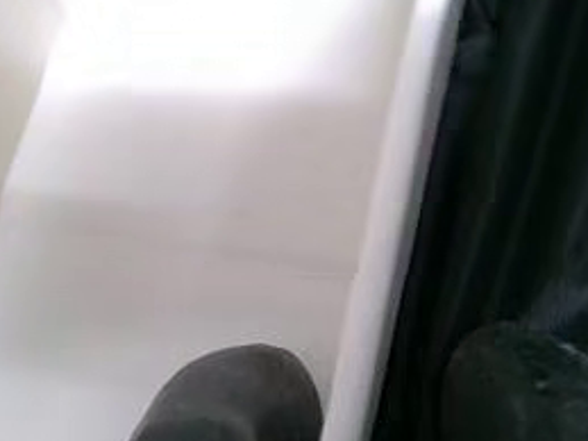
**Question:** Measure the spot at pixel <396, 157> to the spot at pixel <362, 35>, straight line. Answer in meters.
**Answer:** 0.058 m

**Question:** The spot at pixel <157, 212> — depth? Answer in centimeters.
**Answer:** 13.5 cm

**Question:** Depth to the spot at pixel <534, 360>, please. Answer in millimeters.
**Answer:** 81 mm

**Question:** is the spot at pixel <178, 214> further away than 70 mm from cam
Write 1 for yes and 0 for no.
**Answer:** 1

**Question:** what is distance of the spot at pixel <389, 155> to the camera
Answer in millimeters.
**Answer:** 83 mm

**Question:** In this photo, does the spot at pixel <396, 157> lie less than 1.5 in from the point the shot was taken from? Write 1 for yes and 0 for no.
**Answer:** 0

